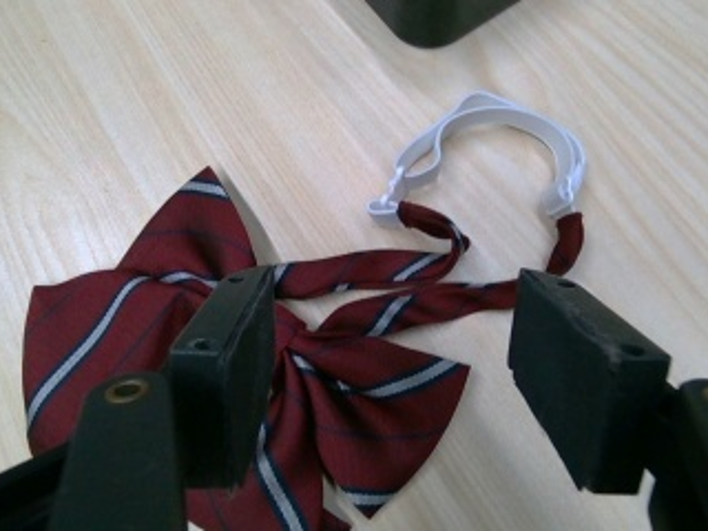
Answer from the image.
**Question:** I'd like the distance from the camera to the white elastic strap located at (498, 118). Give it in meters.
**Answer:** Close to 0.189 m.

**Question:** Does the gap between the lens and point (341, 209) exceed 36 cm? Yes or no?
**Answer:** no

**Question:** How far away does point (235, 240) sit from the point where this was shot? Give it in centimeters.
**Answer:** Its depth is about 16.6 cm.

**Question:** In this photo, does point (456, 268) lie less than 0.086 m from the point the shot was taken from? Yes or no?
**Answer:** no

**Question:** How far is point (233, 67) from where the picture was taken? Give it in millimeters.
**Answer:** Looks like 203 mm.

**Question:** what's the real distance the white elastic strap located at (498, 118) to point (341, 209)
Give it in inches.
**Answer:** About 2.8 in, straight-line.

